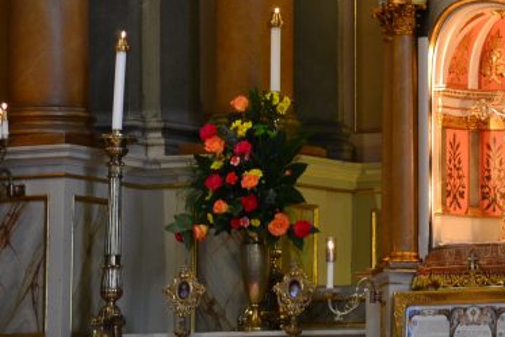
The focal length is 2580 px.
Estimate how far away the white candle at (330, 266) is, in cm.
1717.2
